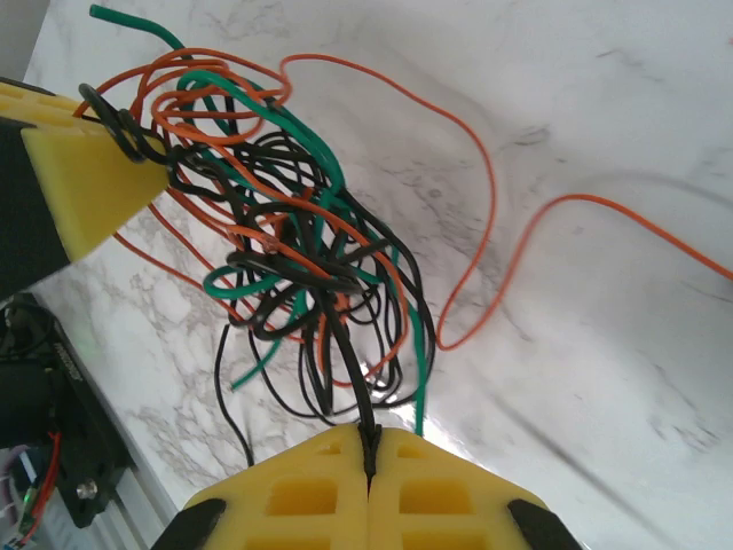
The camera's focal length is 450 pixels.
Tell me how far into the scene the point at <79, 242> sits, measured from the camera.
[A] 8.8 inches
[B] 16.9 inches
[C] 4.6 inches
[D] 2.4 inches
[C]
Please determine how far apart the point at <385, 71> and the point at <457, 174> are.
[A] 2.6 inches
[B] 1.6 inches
[A]
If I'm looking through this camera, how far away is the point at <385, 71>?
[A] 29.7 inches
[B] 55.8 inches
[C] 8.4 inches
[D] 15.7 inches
[C]
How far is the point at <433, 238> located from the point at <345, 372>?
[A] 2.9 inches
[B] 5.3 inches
[A]
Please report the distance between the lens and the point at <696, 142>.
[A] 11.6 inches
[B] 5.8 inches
[B]
